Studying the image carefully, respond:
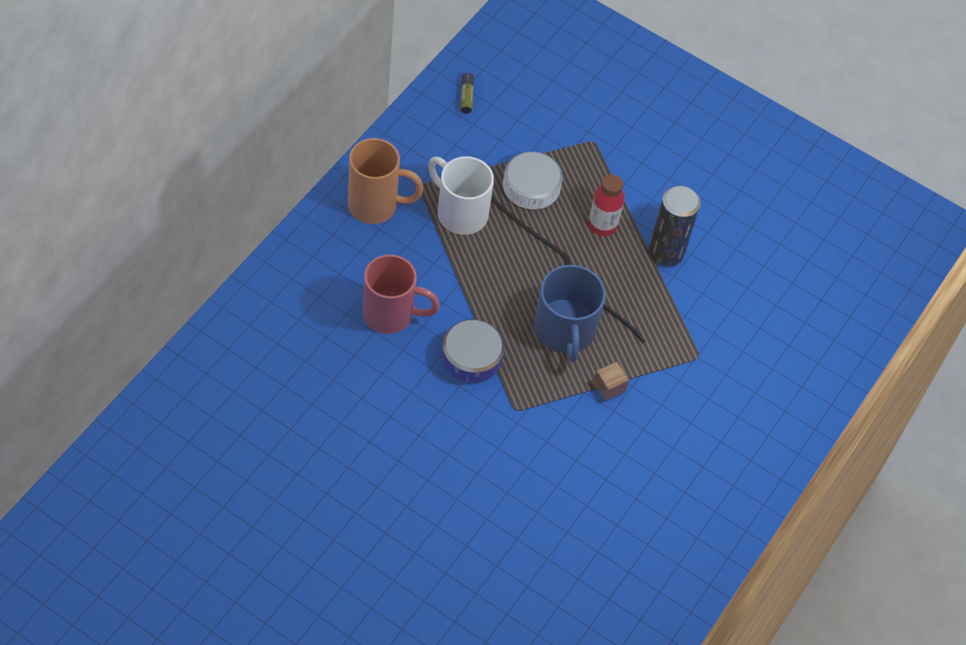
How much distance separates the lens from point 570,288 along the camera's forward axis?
103.39 inches

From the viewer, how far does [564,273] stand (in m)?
2.593

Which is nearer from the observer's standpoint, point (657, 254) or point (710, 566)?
point (710, 566)

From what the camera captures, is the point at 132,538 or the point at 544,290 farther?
the point at 544,290

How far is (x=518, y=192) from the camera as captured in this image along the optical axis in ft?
8.883

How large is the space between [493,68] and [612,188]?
1.139 feet

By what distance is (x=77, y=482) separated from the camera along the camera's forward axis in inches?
96.39

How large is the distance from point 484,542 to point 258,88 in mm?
938

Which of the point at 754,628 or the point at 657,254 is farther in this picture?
the point at 657,254

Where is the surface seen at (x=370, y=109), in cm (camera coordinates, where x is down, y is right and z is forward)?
(-39.6, -21.0, 348.3)

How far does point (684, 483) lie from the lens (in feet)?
8.272

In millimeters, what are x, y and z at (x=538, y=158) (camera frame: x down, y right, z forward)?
(-240, 81, 2740)

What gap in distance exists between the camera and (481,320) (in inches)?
101.96

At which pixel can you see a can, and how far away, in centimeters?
[472,350], 255.9 centimeters

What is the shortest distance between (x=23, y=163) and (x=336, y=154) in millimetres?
1032

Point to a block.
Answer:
[610, 381]

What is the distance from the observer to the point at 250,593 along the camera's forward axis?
2.387 m

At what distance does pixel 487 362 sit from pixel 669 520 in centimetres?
32.4

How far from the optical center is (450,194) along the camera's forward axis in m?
2.631
